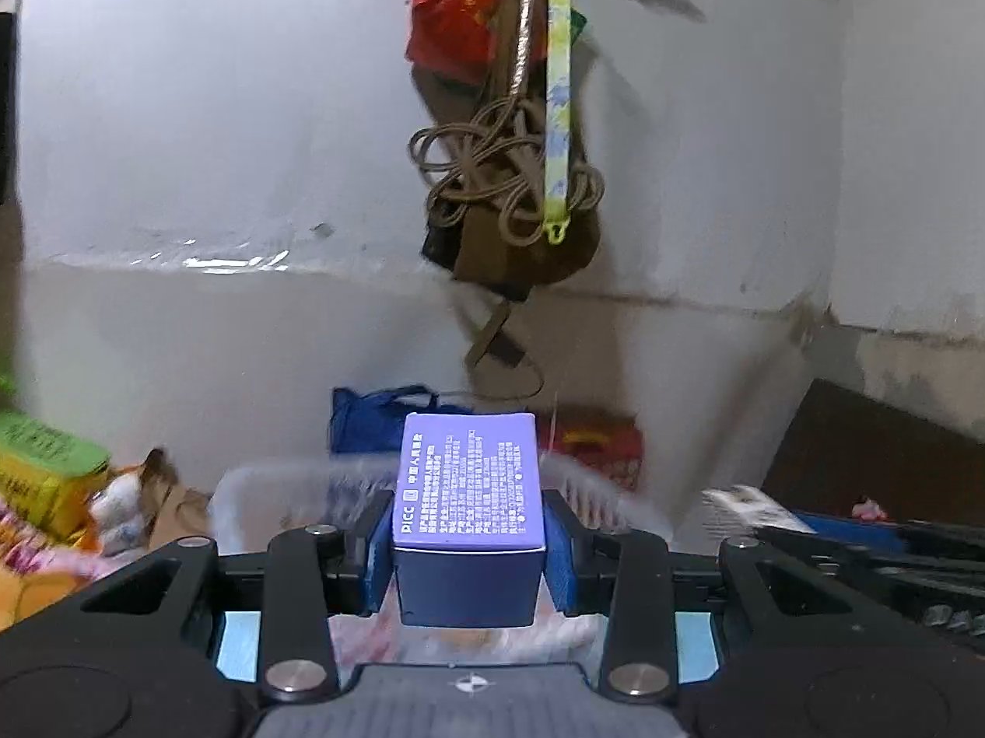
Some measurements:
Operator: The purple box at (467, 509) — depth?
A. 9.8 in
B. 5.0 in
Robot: B.
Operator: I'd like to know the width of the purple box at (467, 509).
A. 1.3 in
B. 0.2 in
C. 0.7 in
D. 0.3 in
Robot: A.
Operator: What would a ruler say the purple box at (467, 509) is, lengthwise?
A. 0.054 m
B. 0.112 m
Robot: A.
